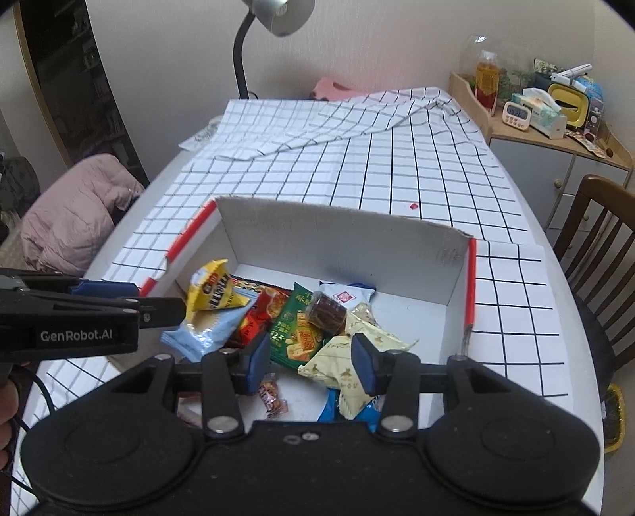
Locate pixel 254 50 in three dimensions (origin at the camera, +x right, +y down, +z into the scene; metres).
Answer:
(-0.189, -0.723, 0.765)

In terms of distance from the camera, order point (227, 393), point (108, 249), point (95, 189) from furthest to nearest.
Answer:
point (95, 189), point (108, 249), point (227, 393)

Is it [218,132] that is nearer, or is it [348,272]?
[348,272]

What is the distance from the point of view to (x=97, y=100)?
85.58 inches

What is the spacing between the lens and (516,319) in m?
0.290

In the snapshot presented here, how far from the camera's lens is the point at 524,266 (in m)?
0.335

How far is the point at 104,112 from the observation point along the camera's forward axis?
2.281m

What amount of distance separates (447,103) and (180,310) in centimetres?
77.0

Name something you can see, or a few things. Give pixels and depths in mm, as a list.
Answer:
- green packet (298, 334): 272 mm
- white box (341, 234): 303 mm

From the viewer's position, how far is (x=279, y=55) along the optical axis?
2.546 feet

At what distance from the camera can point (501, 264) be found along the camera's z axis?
1.134 feet

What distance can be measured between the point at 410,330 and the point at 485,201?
0.292m

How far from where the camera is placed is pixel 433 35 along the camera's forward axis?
0.636 metres

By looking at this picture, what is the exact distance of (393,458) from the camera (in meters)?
0.047

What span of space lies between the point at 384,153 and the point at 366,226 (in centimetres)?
35.5

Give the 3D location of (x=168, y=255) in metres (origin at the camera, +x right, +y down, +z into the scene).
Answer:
(-0.145, -0.015, 0.272)

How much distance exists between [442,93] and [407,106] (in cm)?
11.5
